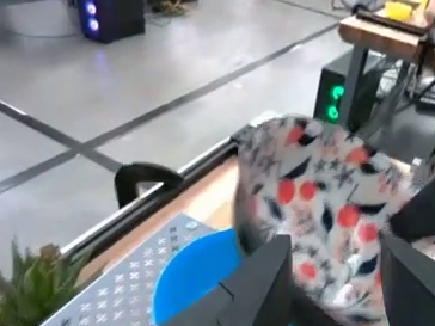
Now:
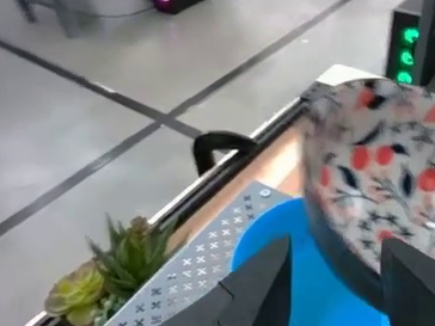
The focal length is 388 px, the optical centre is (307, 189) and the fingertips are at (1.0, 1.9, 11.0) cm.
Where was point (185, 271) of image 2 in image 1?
[100, 302]
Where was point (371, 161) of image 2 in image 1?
[295, 196]
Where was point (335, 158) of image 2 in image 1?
[263, 189]
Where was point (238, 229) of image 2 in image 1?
[161, 260]
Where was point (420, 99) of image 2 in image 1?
[342, 141]
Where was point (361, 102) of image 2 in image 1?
[290, 138]
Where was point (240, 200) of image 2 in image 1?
[166, 231]
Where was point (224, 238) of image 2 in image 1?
[145, 268]
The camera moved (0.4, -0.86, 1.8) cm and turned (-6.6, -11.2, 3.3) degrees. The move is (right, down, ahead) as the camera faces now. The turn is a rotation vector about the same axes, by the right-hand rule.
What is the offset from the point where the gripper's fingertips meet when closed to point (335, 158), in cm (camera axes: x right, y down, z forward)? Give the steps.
In image 1: (263, 189)
Lens distortion: small
Corrected for the turn = (263, 189) rotated by (6.6, 11.2, -3.3) degrees = (338, 144)
Parallax in y = 144 - 158 = -14 px
Pixels from centre = 144 - 189 = -45 px
Depth = (focal length × move down - pixels from centre × move ahead) / parallax = (388 × (-0.86) - (-45) × 1.8) / (-14) = (-333.68 - (-81)) / (-14) = -252.68 / (-14) = 18.0 cm
Right of the camera = (x - centre x) × depth / focal length = (335 - 307) × 18.0 / 388 = 1.3 cm
Down from the camera = (y - centre y) × depth / focal length = (158 - 189) × 18.0 / 388 = -1.4 cm
From the fingertips = (right, down, depth) - fingertips = (1.3, -1.4, 18.0) - (1.0, 1.9, 11.0) = (0.3, -3.3, 7.0) cm
Would the fingertips close on that exact spot? no
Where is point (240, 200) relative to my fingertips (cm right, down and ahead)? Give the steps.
In image 1: (166, 231)
Lens distortion: small
Corrected for the turn = (166, 231) rotated by (6.6, 11.2, -3.3) degrees = (249, 191)
Parallax in x = 249 - 240 = 9 px, too small to triangulate
Depth by eye ≈ 35.8 cm
Right of the camera = (x - centre x) × depth / focal length = (240 - 307) × 35.8 / 388 = -6.2 cm
Down from the camera = (y - centre y) × depth / focal length = (200 - 189) × 35.8 / 388 = 1.0 cm
From the fingertips = (right, down, depth) - fingertips = (-6.2, 1.0, 35.8) - (1.0, 1.9, 11.0) = (-7.2, -0.9, 24.8) cm
Would the fingertips close on that exact spot? no
